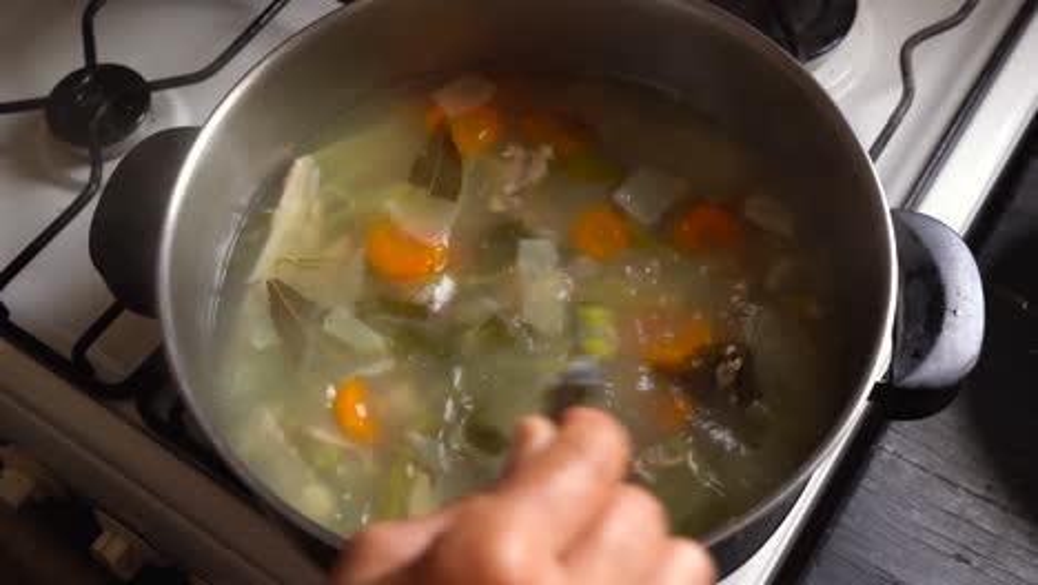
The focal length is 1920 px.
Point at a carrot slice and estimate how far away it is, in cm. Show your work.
Location: (402, 253)
Opposite edges: (369, 240), (442, 269)
Span in the image = sqrt((442 - 369)^2 + (269 - 240)^2) = 79 px
Real span: about 3.4 cm
Distance = focal length * real span / span in the image = 1920 * 3.4 / 79 = 82.6 cm
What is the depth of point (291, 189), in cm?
84.3
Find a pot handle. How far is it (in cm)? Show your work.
Location: (932, 317)
Opposite edges: (923, 415), (939, 222)
Span in the image = sqrt((939 - 923)^2 + (415 - 222)^2) = 194 px
Real span: about 7.6 cm
Distance = focal length * real span / span in the image = 1920 * 7.6 / 194 = 75.2 cm
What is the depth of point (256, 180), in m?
0.839
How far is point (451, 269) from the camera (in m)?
0.828
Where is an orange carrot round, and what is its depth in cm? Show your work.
Location: (355, 411)
Opposite edges: (344, 382), (364, 442)
Span in the image = sqrt((364 - 344)^2 + (442 - 382)^2) = 63 px
Real span: about 2.6 cm
Distance = focal length * real span / span in the image = 1920 * 2.6 / 63 = 79.2 cm
